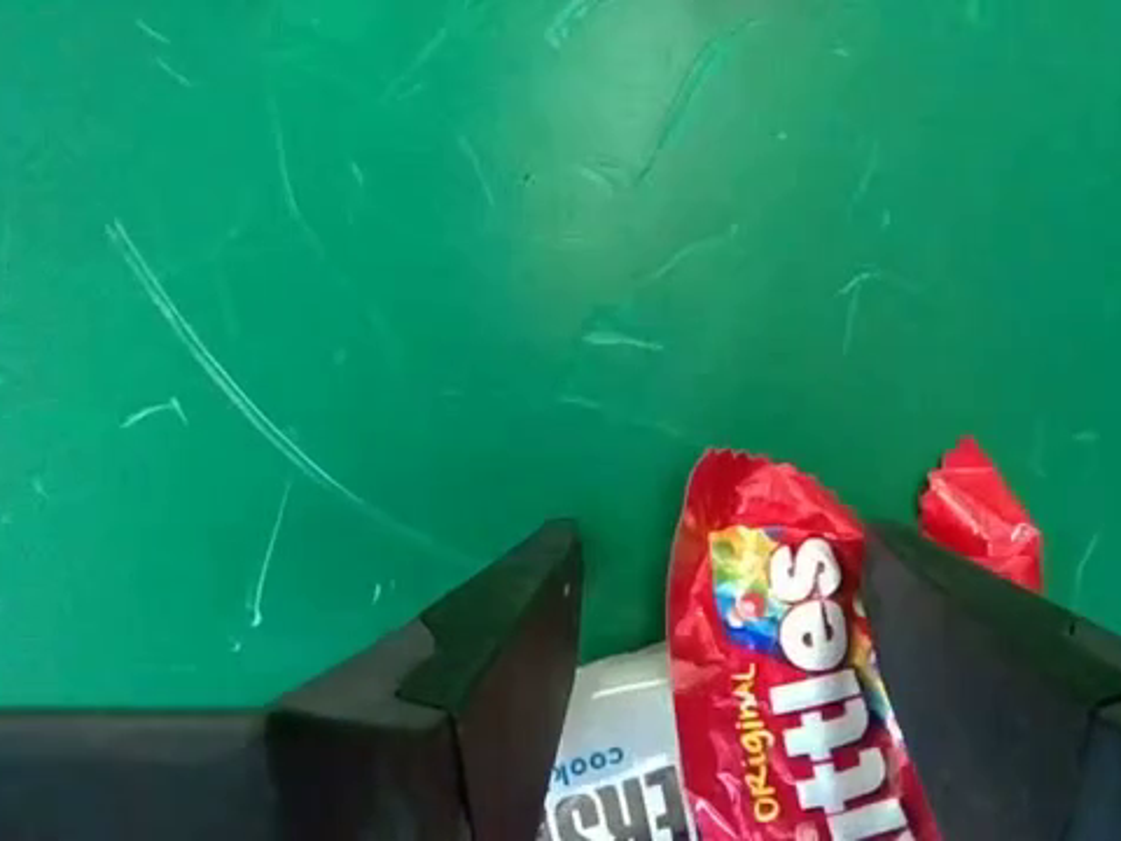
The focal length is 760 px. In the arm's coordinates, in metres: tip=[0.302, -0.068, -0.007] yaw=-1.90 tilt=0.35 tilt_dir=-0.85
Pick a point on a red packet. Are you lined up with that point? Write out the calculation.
Red packet: at (799, 772)
Spot straight below the gripper: (731, 559)
Gap right in the image ≈ 0.007 m
Gap up in the image ≈ -0.027 m
Image right, in the arm's axes = (cos(yaw), sin(yaw)) = (cos(-1.90), sin(-1.90)) = (-0.323, -0.946)
Image up, in the arm's axes = (-sin(yaw), cos(yaw)) = (0.946, -0.323)
Move = gap right × image right + gap up × image up = 0.007 × (-0.323, -0.946) + (-0.027) × (0.946, -0.323) = (-0.028, 0.002) m
New position = tip + move = (0.302, -0.068) + (-0.028, 0.002) = (0.274, -0.066) m
Distance to move = √((-0.028)² + 0.002²) = 0.028 m
Lined up (within 0.02 m)? 0.028 ≥ 0.02, so no
